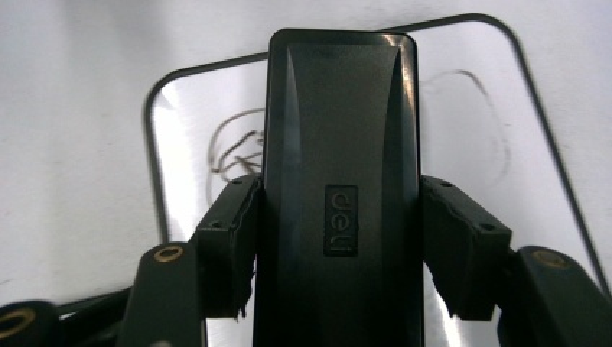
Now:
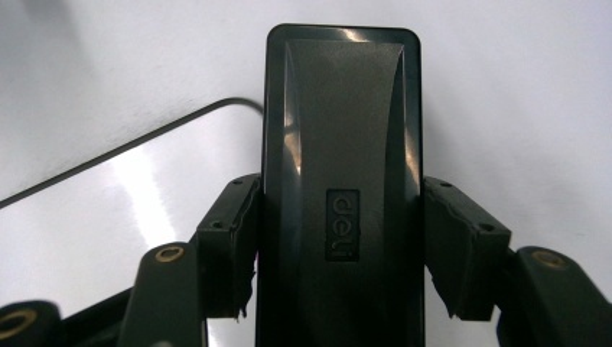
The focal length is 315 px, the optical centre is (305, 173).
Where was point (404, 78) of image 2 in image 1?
moved
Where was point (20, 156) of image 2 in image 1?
[240, 21]
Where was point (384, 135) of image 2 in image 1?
moved
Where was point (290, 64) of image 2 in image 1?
moved
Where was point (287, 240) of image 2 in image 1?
moved
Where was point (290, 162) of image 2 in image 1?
moved
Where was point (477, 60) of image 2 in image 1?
out of view
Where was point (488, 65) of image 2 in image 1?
out of view
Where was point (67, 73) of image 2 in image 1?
out of view
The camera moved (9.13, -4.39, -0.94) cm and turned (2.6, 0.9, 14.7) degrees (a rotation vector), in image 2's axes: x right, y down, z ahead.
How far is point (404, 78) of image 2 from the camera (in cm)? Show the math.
Match in image 1: it moved, so can't triangulate
Depth ≈ 8.4 cm
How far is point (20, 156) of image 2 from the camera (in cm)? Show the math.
Match in image 1: (240, 21)
Lens distortion: small
Corrected for the turn = (240, 21) rotated by (-2.6, -0.9, -14.7) degrees = (202, 59)
Parallax in x = 202 − 20 = 182 px
Pixels from centre = 202 − 305 = -103 px
Depth = (focal length × move right − pixels from centre × move ahead) ÷ parallax = (315 × 9.13 − (-103) × (-0.94)) ÷ 182 = (2875.95 − 96.82) ÷ 182 = 2779.13 ÷ 182 = 15.3 cm
